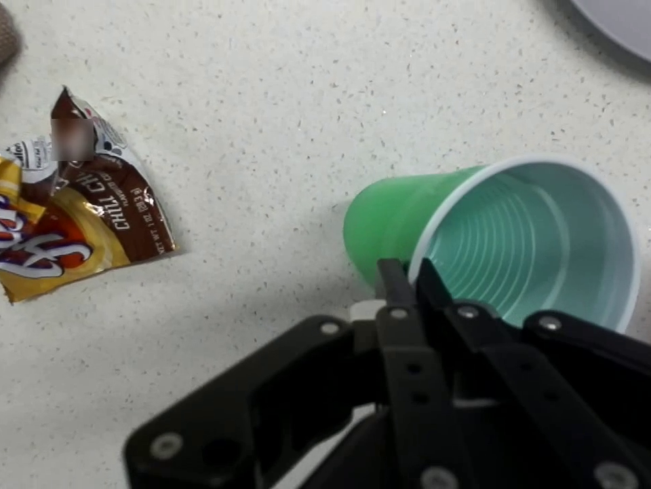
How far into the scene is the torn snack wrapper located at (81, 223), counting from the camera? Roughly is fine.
30 cm
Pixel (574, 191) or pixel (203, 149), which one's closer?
pixel (574, 191)
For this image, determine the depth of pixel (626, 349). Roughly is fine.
11 cm
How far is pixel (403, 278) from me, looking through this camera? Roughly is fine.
15 cm
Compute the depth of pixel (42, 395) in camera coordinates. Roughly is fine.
36 cm
